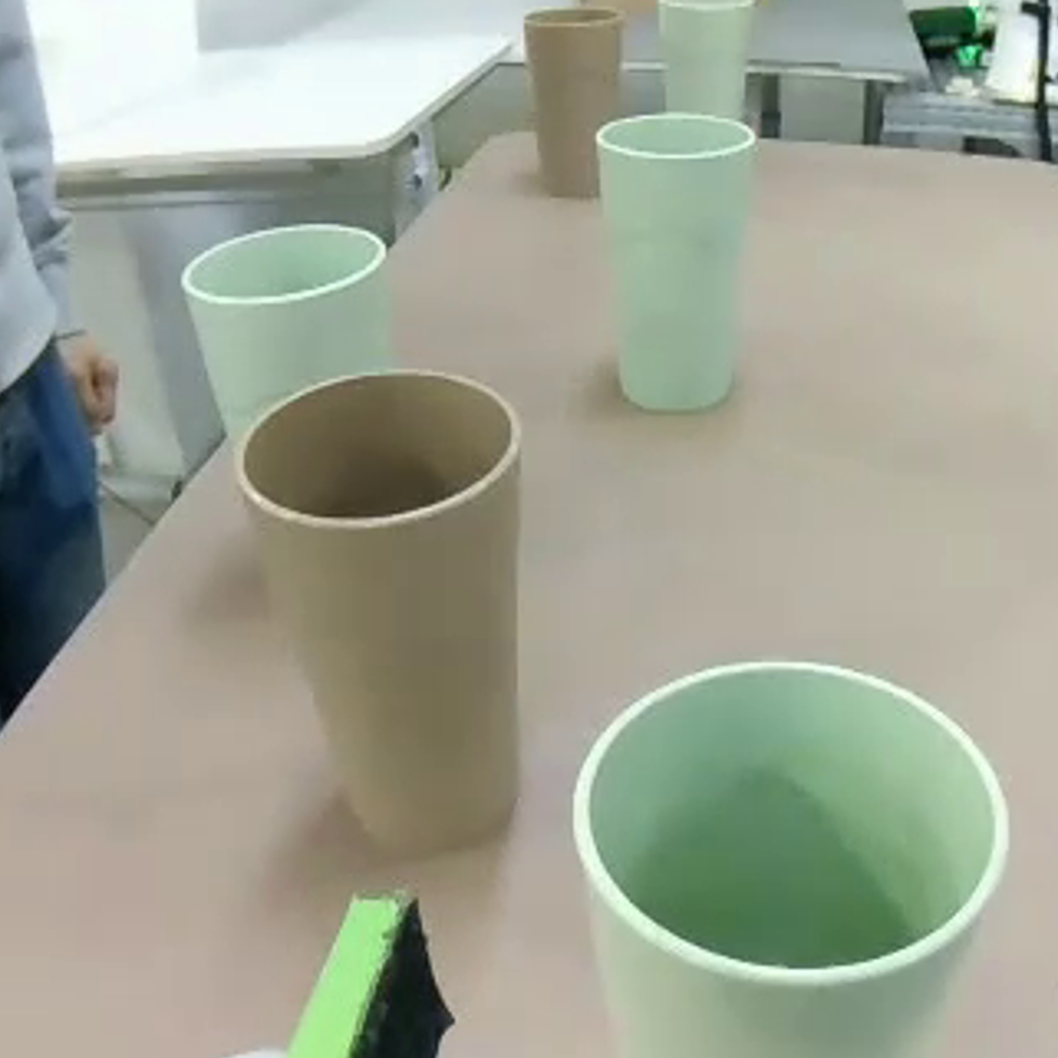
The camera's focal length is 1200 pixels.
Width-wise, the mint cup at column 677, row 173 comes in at 7.0 cm.
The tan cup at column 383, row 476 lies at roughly 39.9 cm from the camera.
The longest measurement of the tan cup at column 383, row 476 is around 16.3 cm.
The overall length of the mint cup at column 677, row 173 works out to 17.2 cm.
